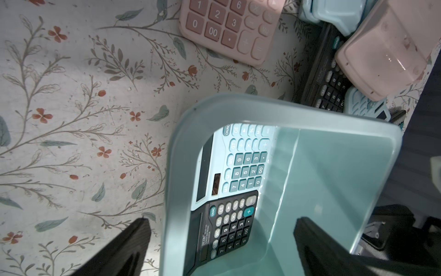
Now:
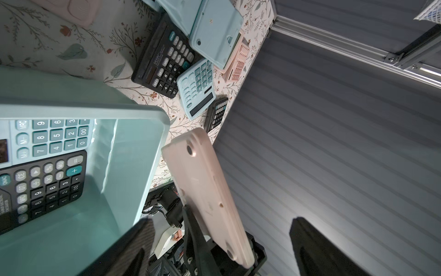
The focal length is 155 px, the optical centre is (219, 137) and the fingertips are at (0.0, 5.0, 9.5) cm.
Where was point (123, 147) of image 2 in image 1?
[295, 189]
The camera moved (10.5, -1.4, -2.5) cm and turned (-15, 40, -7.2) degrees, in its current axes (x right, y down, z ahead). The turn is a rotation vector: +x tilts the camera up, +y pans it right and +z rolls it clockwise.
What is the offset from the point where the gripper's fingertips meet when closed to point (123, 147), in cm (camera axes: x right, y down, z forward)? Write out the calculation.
Same point in image 1: (295, 189)
Lens distortion: small
With the camera's turn undone = (295, 189) rotated by (15, -40, 7.2) degrees = (176, 145)
Disparity in x = 176 - 123 = 53 px
Pixels from centre = 176 - 219 = -43 px
Depth = (focal length × move right - pixels from centre × move ahead) / disparity = (155 × 10.5 - (-43) × (-2.5)) / 53 = (1627.5 - 107.5) / 53 = 1520 / 53 = 28.7 cm
Right of the camera ≈ -17.9 cm
Down from the camera ≈ 1.7 cm
Offset = (right, down, depth) - fingertips = (-17.9, 1.7, 28.7) - (0.0, 5.0, 9.5) = (-17.9, -3.3, 19.2) cm
If I closed now, would that point be between the fingertips? no
